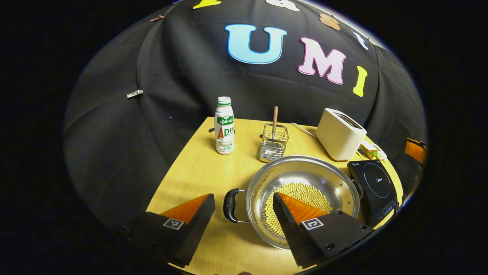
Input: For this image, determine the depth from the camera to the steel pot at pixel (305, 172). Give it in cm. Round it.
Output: That's 30 centimetres.
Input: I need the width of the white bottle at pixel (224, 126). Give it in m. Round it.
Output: It's about 0.05 metres across.
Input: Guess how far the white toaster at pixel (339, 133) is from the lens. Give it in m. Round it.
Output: Maybe 0.38 metres.
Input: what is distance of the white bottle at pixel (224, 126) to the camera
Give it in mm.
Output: I'd estimate 336 millimetres.
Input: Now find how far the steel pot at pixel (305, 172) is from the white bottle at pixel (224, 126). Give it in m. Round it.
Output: Roughly 0.27 metres.
